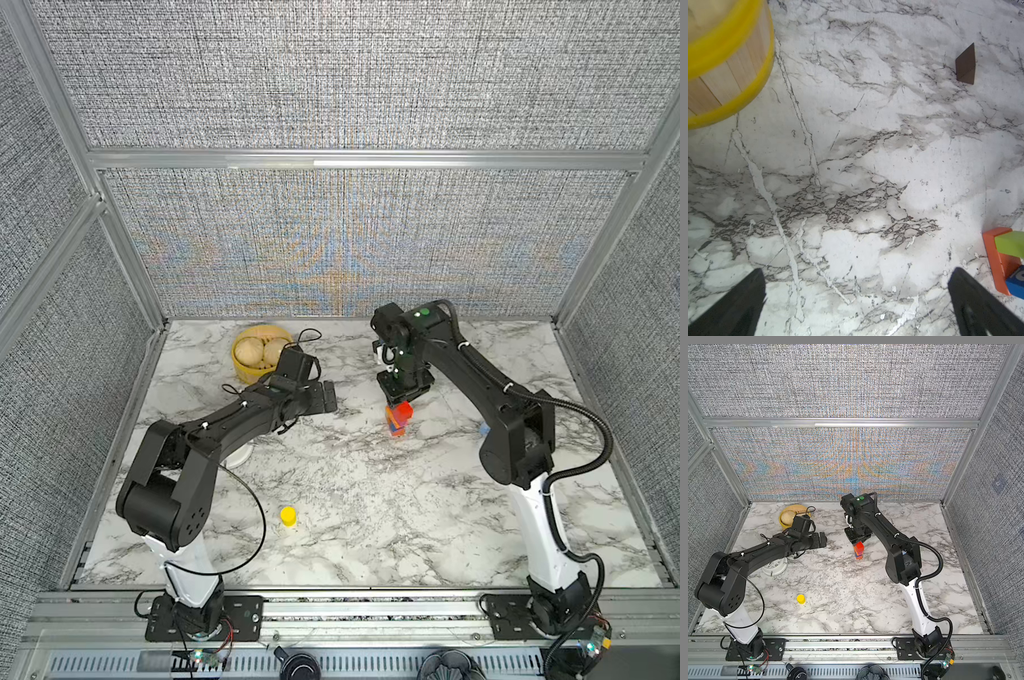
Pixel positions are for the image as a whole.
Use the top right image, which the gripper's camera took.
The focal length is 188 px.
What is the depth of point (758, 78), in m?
0.159
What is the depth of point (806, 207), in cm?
16.6
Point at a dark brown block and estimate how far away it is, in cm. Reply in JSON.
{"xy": [966, 66], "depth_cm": 22.8}
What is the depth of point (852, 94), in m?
0.195
